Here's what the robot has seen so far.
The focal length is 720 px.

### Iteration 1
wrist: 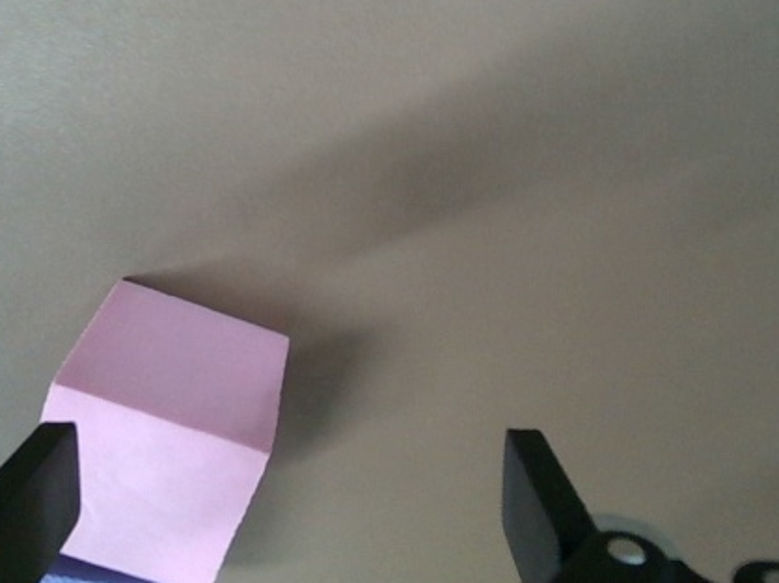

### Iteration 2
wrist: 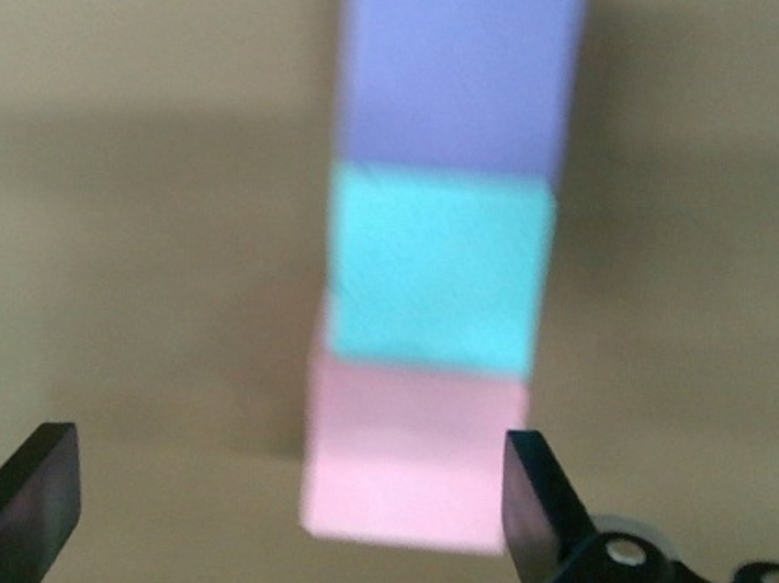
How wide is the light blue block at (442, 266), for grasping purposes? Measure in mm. 60 millimeters
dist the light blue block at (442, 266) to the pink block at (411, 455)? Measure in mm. 64 millimeters
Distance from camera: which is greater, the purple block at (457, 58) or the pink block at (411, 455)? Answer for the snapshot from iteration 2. the pink block
